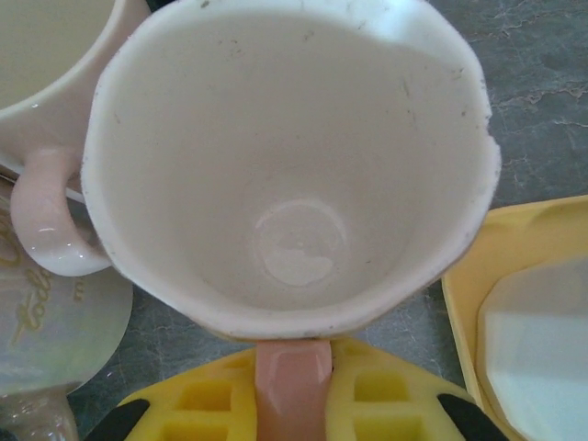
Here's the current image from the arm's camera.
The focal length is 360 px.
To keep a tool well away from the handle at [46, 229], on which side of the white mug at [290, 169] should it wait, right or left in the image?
right
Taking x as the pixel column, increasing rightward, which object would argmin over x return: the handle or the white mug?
the handle
